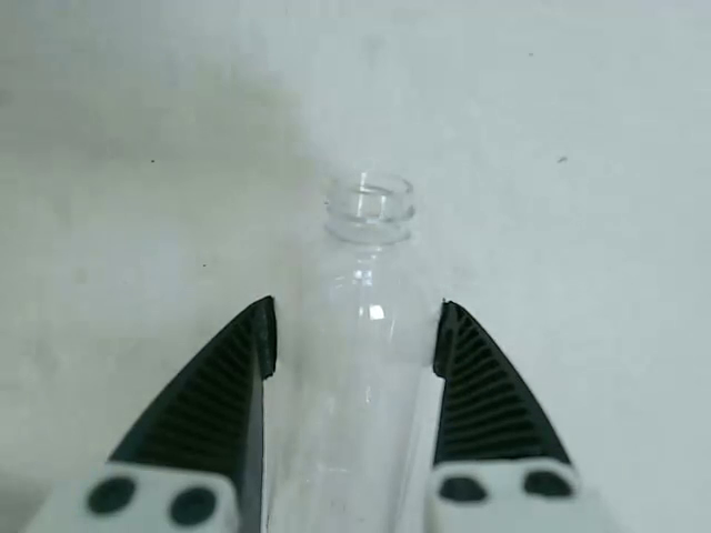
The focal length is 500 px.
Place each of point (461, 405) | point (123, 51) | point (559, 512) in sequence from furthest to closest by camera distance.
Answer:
1. point (123, 51)
2. point (461, 405)
3. point (559, 512)

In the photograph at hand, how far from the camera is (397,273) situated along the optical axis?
0.179m

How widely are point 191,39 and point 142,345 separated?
113 millimetres

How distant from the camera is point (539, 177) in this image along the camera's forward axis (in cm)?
17.3

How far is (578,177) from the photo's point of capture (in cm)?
17.4

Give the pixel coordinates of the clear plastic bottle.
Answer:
[372,255]

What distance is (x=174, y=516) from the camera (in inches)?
2.69

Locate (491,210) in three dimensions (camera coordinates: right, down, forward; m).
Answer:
(0.045, -0.020, 0.177)

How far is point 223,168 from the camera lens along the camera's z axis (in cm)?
17.1

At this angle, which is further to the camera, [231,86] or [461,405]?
[231,86]

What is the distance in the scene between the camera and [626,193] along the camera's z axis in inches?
6.93

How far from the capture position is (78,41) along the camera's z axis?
157 millimetres

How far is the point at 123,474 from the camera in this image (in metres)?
0.074

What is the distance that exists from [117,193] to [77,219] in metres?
0.018

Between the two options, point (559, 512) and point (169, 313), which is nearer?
point (559, 512)

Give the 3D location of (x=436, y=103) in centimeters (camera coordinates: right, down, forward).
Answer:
(2.4, -5.4, 16.4)

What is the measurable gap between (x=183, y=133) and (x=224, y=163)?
16 mm

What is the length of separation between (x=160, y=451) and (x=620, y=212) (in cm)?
16.5
